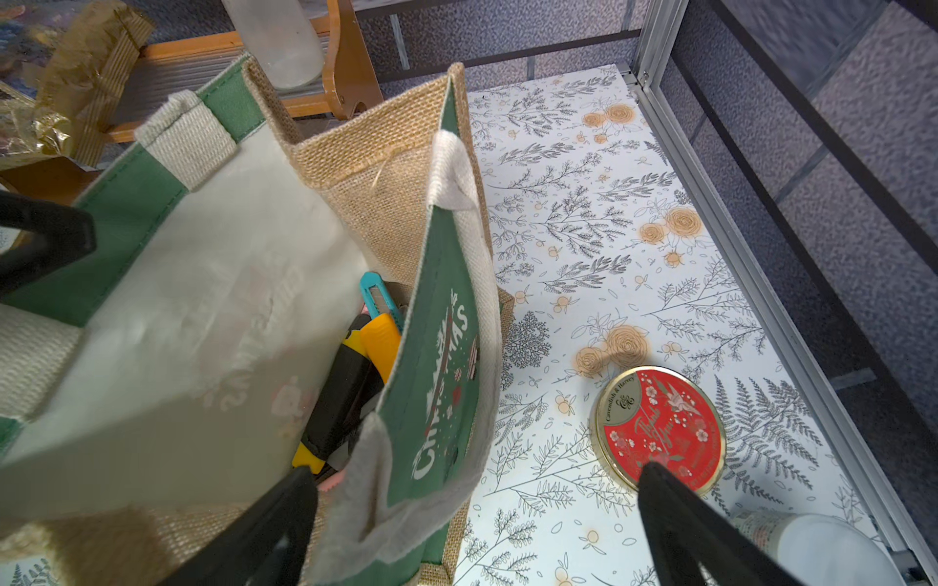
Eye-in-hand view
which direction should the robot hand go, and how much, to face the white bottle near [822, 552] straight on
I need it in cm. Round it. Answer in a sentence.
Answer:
Lining up the fingers on the white bottle near [822, 552] means moving them 22 centimeters to the right and 14 centimeters down.
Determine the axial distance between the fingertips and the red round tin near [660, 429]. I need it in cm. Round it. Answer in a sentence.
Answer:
Along the tool axis, the red round tin near [660, 429] sits beyond the tool tip by 14 centimeters.
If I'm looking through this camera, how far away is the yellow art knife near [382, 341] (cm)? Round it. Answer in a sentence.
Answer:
The distance between the camera and the yellow art knife near [382, 341] comes out to 31 centimeters.
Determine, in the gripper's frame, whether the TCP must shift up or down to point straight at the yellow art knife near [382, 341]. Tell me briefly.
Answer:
You'd move down.
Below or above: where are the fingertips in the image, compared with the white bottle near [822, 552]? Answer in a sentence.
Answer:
In the image, the fingertips are above the white bottle near [822, 552].
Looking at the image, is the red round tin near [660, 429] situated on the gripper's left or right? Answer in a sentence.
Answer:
For alignment with the red round tin near [660, 429], the direction of travel is right.
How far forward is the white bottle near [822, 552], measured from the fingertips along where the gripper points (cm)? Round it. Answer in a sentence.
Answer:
To be level with the white bottle near [822, 552], the gripper must still advance 6 centimeters.
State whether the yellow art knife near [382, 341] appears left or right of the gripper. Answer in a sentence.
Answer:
The yellow art knife near [382, 341] is positioned to the gripper's left.
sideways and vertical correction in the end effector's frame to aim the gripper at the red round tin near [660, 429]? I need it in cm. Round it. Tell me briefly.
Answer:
Move 15 centimeters to the right and 13 centimeters down.
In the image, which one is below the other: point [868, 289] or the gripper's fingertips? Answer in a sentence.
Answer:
In the image, the gripper's fingertips are below point [868, 289].
